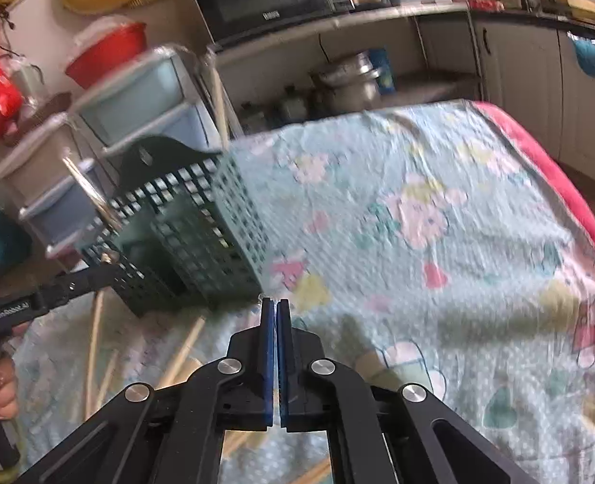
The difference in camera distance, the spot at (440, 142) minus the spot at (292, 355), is 287 mm.
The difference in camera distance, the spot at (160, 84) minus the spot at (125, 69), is 87 mm.
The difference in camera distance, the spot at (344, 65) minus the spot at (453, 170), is 476 mm.
